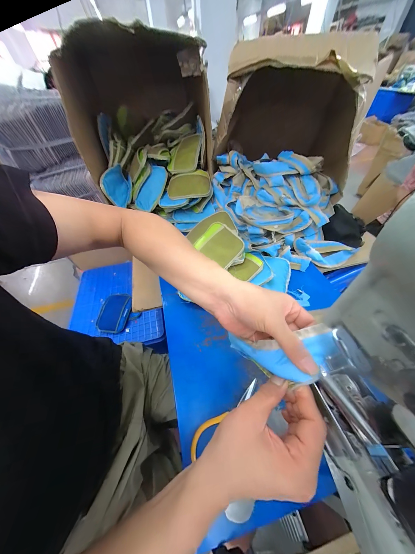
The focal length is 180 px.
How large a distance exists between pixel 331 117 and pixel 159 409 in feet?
4.56

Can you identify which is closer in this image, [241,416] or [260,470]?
[260,470]

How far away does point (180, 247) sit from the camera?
10.50 inches

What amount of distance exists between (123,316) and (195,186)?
703 millimetres

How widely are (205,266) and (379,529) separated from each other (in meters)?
0.28

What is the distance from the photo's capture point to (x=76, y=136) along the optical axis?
22.98 inches

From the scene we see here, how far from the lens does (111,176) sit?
2.346 feet

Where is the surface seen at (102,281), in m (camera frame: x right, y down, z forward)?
(-0.631, 0.030, 1.083)

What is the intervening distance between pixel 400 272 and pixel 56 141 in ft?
4.44

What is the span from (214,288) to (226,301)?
0.073ft

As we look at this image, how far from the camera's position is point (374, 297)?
11.5cm

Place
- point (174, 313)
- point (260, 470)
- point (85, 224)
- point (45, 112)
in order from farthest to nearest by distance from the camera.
point (45, 112)
point (174, 313)
point (85, 224)
point (260, 470)

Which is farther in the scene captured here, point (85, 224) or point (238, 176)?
point (238, 176)

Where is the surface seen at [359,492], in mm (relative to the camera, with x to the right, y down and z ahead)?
(137, 193, 161)

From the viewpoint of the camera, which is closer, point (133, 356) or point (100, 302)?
point (133, 356)

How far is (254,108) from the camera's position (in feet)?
2.52

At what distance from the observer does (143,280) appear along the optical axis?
2.142 ft

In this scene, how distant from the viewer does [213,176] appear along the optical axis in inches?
29.33

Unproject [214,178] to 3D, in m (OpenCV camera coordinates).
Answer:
(0.030, -0.410, 0.745)

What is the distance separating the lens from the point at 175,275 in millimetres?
261

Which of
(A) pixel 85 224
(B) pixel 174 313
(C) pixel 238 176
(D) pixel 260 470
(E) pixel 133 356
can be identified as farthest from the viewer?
(C) pixel 238 176

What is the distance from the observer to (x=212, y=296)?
0.23 metres

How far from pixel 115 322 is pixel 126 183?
0.67 metres
